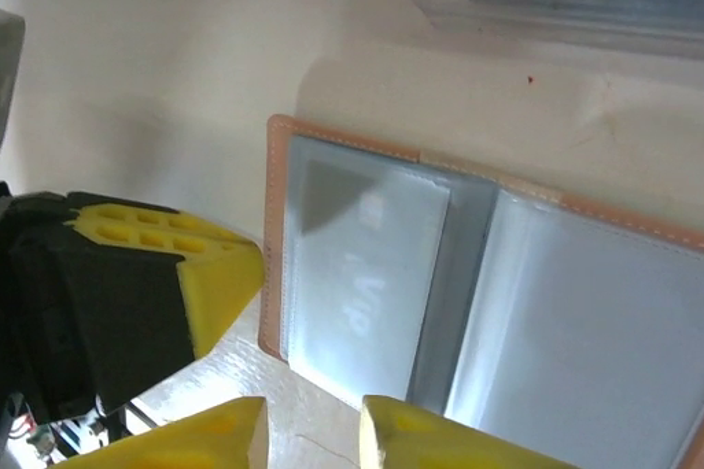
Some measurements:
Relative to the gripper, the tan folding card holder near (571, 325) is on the right.
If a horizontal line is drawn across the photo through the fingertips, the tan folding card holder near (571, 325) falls above it.
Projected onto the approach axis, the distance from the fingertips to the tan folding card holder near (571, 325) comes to 50 millimeters.
